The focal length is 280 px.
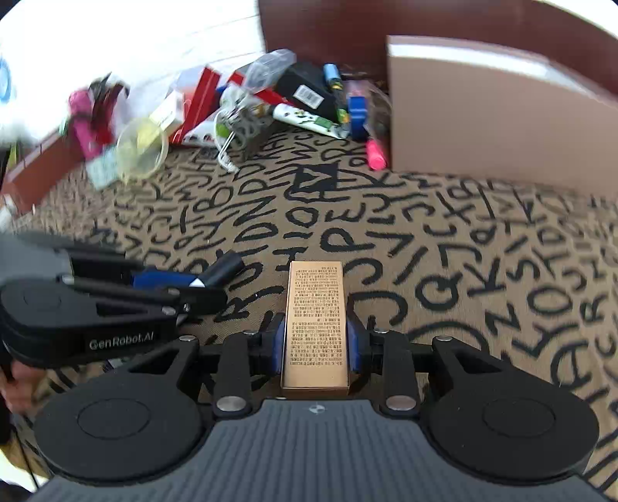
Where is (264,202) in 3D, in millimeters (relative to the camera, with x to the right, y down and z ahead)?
(-51, -44, 270)

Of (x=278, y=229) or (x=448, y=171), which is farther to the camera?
(x=448, y=171)

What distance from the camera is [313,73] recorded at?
1.237ft

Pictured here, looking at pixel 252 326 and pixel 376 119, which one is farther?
pixel 376 119

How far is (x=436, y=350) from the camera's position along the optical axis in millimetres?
81

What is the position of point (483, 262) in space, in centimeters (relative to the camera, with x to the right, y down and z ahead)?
(12.2, 1.0, 18.8)

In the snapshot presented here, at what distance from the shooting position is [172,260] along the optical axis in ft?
0.749

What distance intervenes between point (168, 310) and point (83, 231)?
285 millimetres

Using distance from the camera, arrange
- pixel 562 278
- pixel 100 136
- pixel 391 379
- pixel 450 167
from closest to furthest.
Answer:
pixel 391 379, pixel 562 278, pixel 450 167, pixel 100 136

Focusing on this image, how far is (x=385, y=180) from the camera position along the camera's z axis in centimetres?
27.3

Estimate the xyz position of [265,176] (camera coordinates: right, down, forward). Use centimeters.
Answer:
(-5.7, -7.9, 30.4)

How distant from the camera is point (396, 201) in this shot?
0.248m

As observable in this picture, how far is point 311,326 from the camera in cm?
12.6

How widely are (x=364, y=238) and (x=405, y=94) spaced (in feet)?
0.444

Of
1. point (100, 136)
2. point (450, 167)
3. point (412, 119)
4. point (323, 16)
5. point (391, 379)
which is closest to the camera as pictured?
point (391, 379)

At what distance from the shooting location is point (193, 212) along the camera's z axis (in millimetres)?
276

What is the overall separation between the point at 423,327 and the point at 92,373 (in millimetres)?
231

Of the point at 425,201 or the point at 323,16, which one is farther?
the point at 323,16

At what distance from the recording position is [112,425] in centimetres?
3.9

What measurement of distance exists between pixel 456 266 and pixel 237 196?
21.7 cm

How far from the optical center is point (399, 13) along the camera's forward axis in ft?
1.117

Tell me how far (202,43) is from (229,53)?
0.064 metres

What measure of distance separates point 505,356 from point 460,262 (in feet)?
0.254
